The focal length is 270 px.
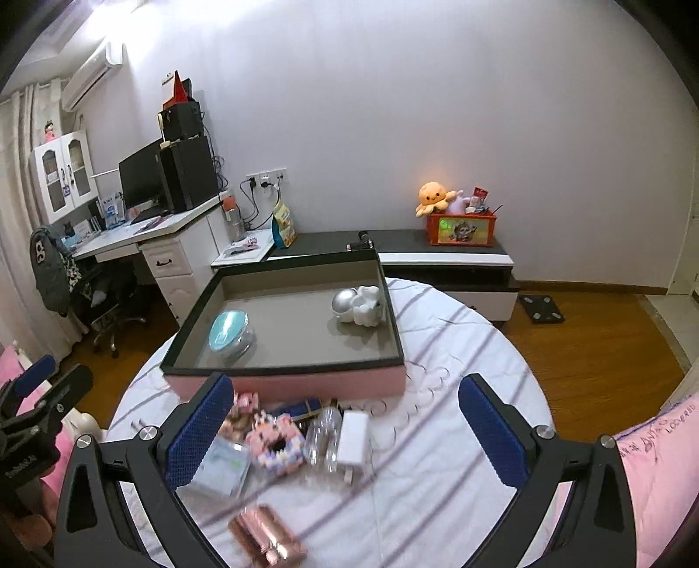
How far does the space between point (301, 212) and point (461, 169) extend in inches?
35.32

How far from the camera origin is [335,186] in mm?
1331

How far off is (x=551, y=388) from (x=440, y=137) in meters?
1.294

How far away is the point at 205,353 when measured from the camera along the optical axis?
1.142 ft

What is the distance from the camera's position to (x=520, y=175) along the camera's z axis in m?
1.105

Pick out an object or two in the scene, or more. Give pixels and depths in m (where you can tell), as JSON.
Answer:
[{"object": "round desk", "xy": [459, 350], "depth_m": 0.307}, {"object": "copper cylinder", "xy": [267, 540]}, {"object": "white plug", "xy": [353, 439], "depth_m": 0.205}, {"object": "teal oval case", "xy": [230, 331], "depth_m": 0.328}, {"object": "shallow pink tray", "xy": [306, 380], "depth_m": 0.256}]

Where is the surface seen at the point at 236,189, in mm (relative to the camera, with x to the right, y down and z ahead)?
(-626, -641, 1388)

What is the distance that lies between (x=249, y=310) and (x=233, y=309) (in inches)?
1.29

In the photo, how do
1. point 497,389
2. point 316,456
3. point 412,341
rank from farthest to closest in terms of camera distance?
point 412,341, point 497,389, point 316,456

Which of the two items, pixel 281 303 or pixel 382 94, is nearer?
pixel 281 303

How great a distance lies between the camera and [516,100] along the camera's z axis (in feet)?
2.845

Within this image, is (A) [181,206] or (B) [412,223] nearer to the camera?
(A) [181,206]

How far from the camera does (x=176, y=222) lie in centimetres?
100.3

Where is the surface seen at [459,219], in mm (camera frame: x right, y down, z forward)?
(530, -367, 1120)

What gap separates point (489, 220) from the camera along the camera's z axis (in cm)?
109.1

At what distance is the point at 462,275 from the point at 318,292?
917 millimetres

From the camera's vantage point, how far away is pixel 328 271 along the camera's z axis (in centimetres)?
44.5

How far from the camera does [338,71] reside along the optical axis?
3.140 ft
